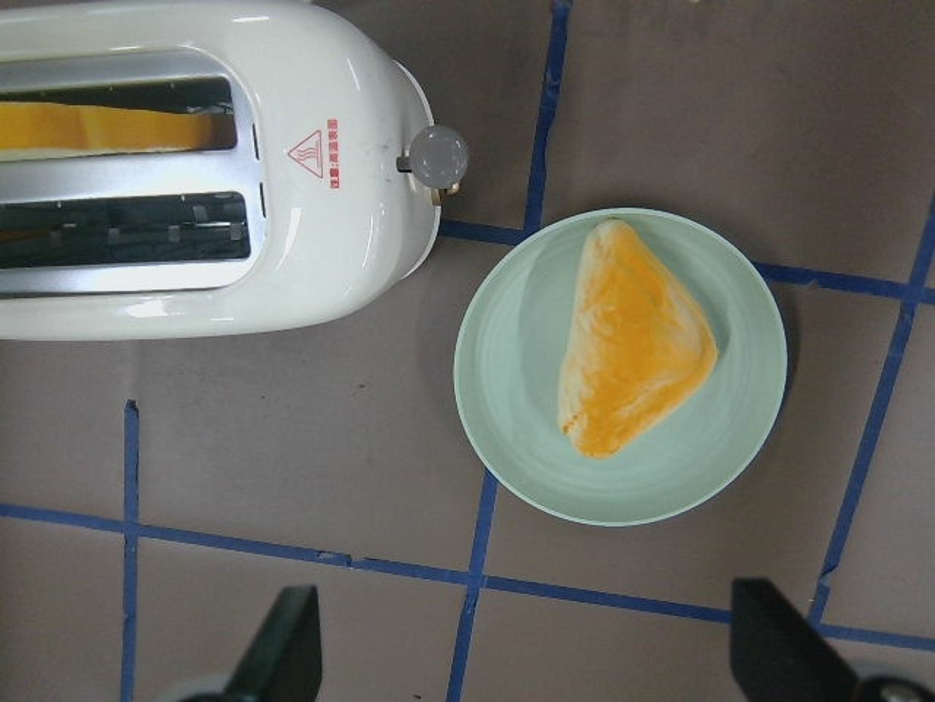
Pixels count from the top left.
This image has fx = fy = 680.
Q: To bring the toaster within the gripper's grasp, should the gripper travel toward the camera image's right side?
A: no
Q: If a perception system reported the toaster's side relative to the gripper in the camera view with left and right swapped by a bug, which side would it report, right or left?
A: right
